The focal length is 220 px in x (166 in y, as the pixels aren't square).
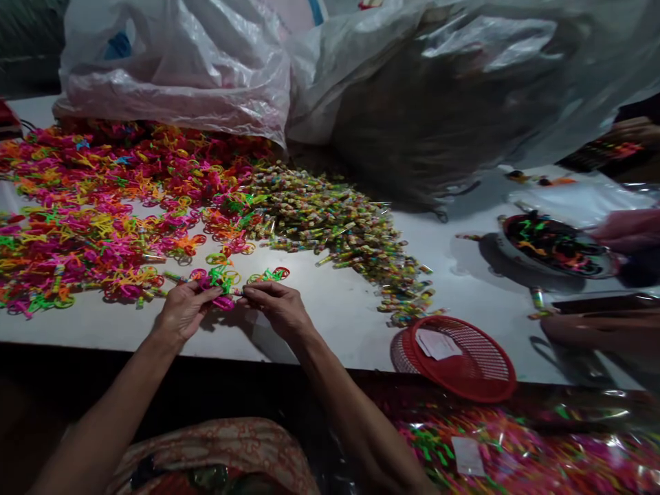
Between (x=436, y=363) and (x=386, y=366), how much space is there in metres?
0.082

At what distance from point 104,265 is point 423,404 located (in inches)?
27.57

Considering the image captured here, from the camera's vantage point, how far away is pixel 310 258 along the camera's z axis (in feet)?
1.585

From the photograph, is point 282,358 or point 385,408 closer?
point 282,358

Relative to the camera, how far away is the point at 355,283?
49.4 centimetres

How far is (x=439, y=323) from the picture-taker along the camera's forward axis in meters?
0.497

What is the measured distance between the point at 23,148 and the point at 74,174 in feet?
0.807

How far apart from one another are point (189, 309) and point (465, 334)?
0.456m

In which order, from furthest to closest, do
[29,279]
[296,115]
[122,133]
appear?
1. [296,115]
2. [122,133]
3. [29,279]

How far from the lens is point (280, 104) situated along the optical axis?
481 mm

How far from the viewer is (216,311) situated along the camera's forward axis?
325 millimetres

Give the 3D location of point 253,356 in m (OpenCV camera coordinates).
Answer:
(-0.109, 0.223, 0.316)

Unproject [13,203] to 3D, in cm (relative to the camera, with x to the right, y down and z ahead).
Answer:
(-65.5, -13.2, 24.2)

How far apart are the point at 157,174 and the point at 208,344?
1.718 ft

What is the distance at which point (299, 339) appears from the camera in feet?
0.975

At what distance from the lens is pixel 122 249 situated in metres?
0.271

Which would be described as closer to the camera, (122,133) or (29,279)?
(29,279)

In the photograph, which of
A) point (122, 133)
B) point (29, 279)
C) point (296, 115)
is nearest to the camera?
point (29, 279)

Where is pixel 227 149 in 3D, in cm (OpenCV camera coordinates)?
(-24.7, -33.6, 51.4)

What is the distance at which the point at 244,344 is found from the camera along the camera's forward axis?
320 millimetres

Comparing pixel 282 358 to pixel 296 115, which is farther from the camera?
pixel 296 115

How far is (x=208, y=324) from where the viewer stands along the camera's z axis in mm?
309

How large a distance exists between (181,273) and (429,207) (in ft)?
2.155
